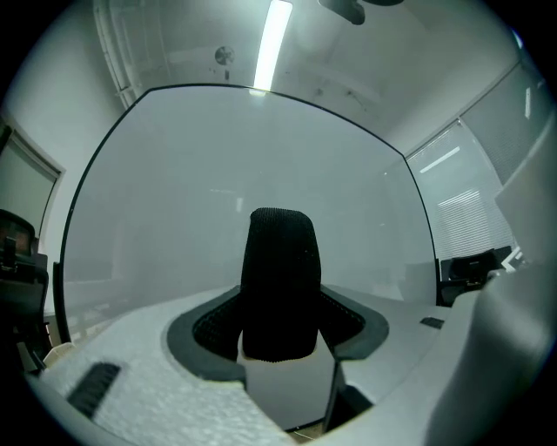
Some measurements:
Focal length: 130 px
Operator: Find the real distance, not the image one, between the point at <199, 280> and the point at <291, 185>.
A) 12 in
B) 8 in
Robot: B
Operator: What depth would a depth sensor at the camera report for the point at <181, 118>?
A) 4 in
B) 2 in
C) 8 in
D) 15 in
Robot: C
Operator: Need depth of the point at <258, 106> from the camera.
A) 26 in
B) 40 in
C) 11 in
D) 17 in
Robot: C
Operator: Distance of the point at <305, 112> from camera < 6.7 in?
A) No
B) Yes
Robot: A
Operator: For the point at <291, 185> and the point at <320, 118>, which is farther from the camera?
A) the point at <291, 185>
B) the point at <320, 118>
Robot: B
Operator: Please tell me the depth of the point at <199, 280> as seen from the camera.
A) 6 in
B) 16 in
C) 26 in
D) 9 in
Robot: A
Operator: Work out how far the point at <198, 168> is from the camera's viewpoint.
A) 4 in
B) 7 in
C) 2 in
Robot: B
